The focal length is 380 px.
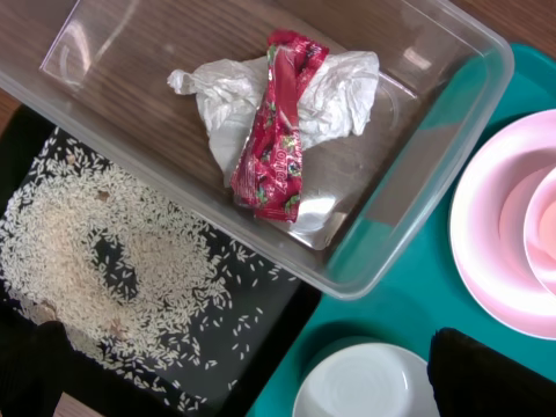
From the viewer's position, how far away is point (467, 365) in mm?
83

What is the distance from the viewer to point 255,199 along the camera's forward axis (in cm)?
27.6

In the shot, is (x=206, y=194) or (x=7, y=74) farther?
(x=206, y=194)

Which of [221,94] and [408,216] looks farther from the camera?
[221,94]

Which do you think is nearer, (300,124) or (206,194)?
(300,124)

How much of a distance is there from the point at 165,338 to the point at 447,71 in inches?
13.10

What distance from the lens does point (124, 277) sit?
1.023ft

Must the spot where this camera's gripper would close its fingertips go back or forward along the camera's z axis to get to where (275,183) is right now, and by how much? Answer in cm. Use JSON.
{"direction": "forward", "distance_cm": 17.6}

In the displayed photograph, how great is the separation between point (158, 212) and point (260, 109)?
0.406 feet

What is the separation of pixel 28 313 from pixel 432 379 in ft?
1.09

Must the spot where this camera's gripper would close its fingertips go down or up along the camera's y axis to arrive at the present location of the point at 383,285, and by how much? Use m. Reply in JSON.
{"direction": "down", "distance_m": 0.032}

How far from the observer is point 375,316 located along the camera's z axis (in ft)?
1.08

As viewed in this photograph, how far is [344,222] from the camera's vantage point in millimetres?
328

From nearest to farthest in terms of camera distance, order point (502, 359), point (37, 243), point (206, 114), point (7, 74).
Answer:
point (502, 359) < point (7, 74) < point (206, 114) < point (37, 243)

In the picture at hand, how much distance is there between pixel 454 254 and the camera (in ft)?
1.01

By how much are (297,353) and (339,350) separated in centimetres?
3.9

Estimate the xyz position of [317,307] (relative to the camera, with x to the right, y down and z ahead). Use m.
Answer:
(0.033, 0.085, 0.325)

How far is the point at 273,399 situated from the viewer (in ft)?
1.07

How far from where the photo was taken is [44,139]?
298mm

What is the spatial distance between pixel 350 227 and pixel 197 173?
0.14m

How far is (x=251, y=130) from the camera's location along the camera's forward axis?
0.27 metres

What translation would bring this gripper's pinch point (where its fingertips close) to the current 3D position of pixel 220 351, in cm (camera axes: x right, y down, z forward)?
(-4.2, 9.0, 22.7)

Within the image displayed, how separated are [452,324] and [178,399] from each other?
0.810ft

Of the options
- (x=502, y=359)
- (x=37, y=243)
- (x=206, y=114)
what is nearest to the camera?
(x=502, y=359)

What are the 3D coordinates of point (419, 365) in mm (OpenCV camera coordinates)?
(117, 130, 318)

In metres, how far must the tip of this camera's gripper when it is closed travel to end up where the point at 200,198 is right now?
0.18

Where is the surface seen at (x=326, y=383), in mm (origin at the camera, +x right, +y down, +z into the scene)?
(41, 150, 324)
